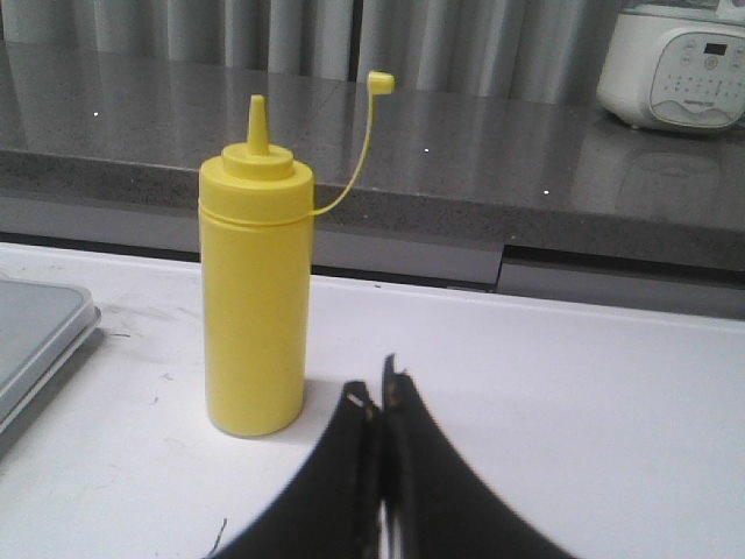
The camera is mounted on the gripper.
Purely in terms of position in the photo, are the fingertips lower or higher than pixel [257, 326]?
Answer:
lower
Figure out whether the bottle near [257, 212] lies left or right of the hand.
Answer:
left
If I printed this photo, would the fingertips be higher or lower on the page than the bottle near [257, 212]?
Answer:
lower
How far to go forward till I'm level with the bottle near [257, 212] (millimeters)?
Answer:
186 millimeters
